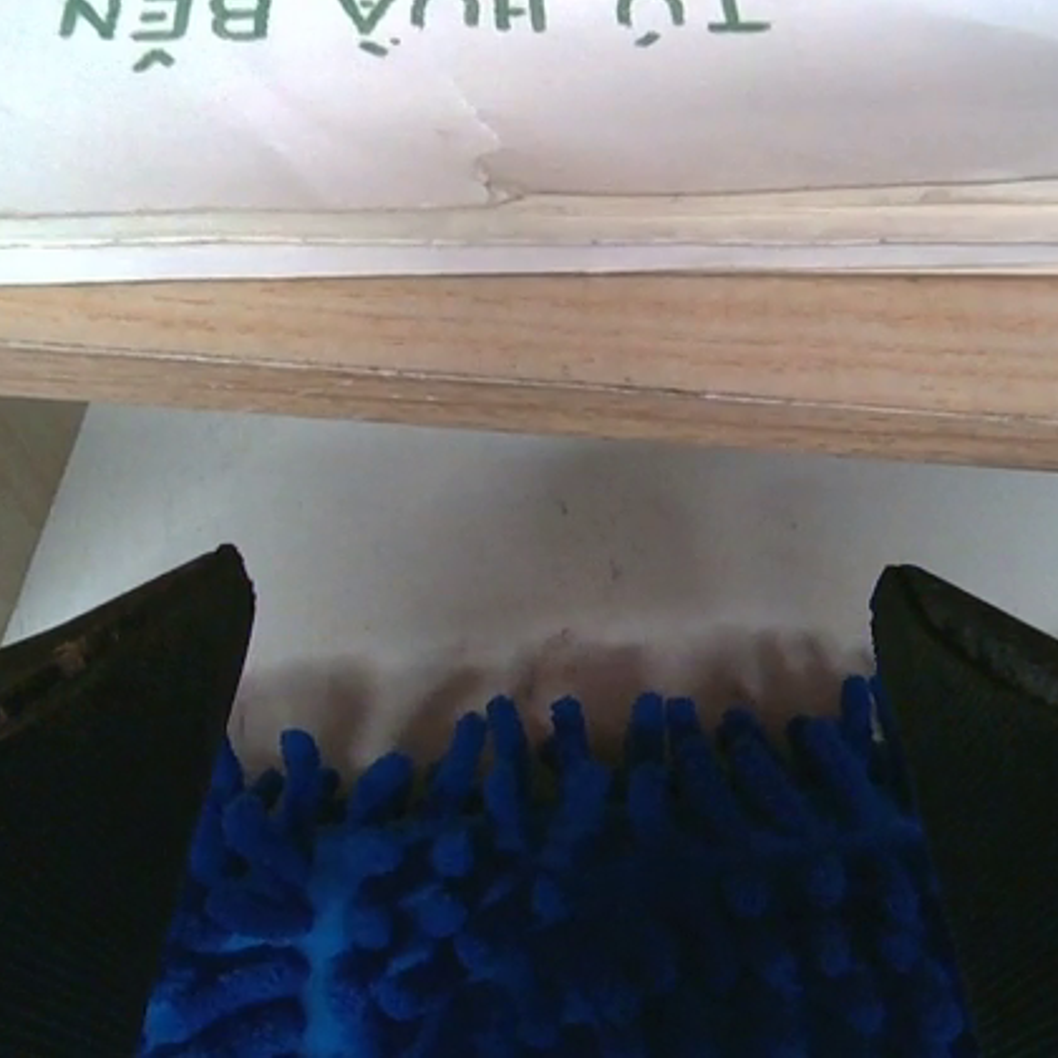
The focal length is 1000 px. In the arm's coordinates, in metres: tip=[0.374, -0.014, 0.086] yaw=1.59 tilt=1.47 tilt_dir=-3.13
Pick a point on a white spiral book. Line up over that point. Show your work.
White spiral book: at (61, 64)
Where the gripper would land: (560, 580)
Gap right in the image ≈ -0.062 m
Gap up in the image ≈ 0.034 m
Image right, in the arm's axes = (cos(yaw), sin(yaw)) = (cos(1.59), sin(1.59)) = (-0.019, 1.000)
Image up, in the arm's axes = (-sin(yaw), cos(yaw)) = (-1.000, -0.019)
Move = gap right × image right + gap up × image up = -0.062 × (-0.019, 1.000) + 0.034 × (-1.000, -0.019) = (-0.033, -0.063) m
New position = tip + move = (0.374, -0.014) + (-0.033, -0.063) = (0.341, -0.077) m
Distance to move = √((-0.033)² + (-0.063)²) = 0.071 m
Already lined up (within 0.02 m)? 0.071 ≥ 0.02, so no
